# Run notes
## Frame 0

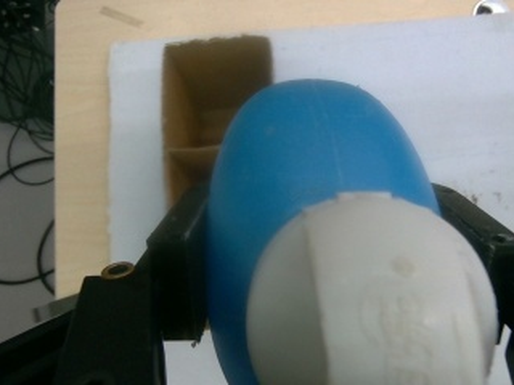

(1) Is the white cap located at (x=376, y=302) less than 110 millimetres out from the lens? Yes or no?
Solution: yes
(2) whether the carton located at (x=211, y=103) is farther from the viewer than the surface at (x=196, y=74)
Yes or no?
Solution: yes
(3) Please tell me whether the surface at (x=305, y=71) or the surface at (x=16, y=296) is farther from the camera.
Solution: the surface at (x=16, y=296)
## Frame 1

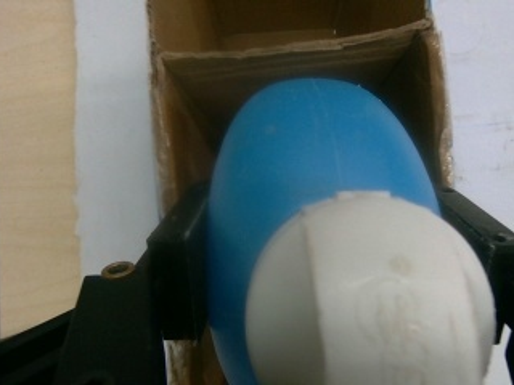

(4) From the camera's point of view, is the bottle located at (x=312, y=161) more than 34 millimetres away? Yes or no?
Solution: yes
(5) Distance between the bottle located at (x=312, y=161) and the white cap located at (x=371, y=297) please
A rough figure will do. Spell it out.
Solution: thirty-five millimetres
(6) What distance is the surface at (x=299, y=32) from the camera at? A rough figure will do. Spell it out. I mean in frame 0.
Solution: four hundred eighty-nine millimetres
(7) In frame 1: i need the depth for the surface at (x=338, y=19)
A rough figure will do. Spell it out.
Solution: two hundred seventy-one millimetres
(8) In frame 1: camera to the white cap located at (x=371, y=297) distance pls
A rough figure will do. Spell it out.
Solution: fifty-one millimetres
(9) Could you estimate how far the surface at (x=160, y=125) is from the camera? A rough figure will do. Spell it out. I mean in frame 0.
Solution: four hundred ninety-five millimetres
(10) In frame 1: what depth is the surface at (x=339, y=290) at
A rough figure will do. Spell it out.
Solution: fifty-two millimetres
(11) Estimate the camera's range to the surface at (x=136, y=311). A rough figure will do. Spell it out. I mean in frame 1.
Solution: sixty-three millimetres
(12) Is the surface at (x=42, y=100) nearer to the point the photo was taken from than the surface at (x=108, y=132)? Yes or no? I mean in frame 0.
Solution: no
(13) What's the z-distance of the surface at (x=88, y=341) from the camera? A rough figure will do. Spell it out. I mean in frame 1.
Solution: fifty-eight millimetres
